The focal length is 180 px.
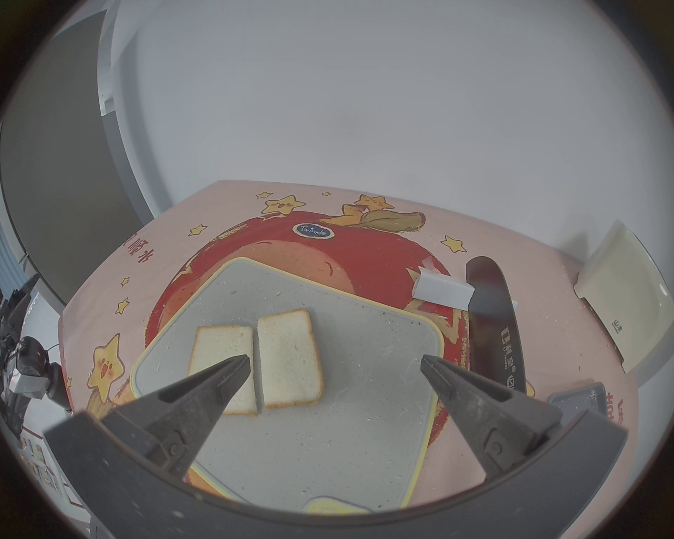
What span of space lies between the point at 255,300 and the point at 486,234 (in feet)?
1.268

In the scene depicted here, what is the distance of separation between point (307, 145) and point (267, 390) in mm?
425

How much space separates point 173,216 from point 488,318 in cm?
57.7

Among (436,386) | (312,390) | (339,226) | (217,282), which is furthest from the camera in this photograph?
(339,226)

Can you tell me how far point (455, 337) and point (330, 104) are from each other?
42.0 centimetres

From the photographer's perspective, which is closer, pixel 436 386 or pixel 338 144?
pixel 436 386

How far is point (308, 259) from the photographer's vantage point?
0.225 m

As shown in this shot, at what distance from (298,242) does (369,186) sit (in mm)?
219

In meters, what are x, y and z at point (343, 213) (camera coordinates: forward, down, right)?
(0.306, -0.095, 0.013)

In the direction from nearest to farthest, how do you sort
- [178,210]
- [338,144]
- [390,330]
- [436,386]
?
[436,386]
[390,330]
[338,144]
[178,210]

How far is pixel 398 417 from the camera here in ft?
0.343

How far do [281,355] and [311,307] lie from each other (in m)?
0.056

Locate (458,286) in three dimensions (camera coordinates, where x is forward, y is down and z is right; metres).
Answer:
(0.160, 0.017, 0.121)

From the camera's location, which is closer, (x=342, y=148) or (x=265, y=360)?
(x=265, y=360)

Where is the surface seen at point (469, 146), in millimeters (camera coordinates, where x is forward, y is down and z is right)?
(239, -220, 238)

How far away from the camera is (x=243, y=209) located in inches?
12.86

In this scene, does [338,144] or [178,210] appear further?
[178,210]

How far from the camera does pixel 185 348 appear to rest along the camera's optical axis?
0.134 meters

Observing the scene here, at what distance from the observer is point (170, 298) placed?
17.7cm

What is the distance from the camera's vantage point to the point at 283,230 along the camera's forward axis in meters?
0.270

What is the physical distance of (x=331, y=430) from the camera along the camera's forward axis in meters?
0.100

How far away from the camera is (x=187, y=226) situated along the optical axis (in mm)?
294

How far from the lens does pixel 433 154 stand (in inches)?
10.90
